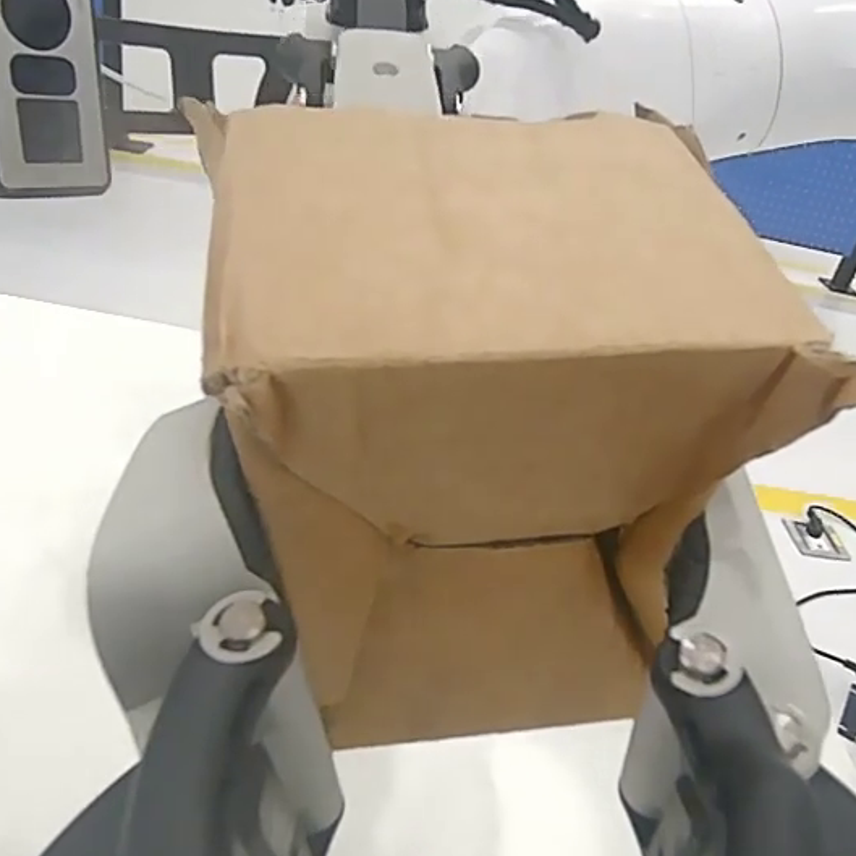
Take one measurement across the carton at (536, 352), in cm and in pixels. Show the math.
True size: about 9.6 cm
Edges: (532, 123), (543, 725)
Size in pixels = sqrt((543 - 532)^2 + (725 - 123)^2) = 602 px
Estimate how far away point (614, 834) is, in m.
0.323
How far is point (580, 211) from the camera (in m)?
0.108
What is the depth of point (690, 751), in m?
0.083
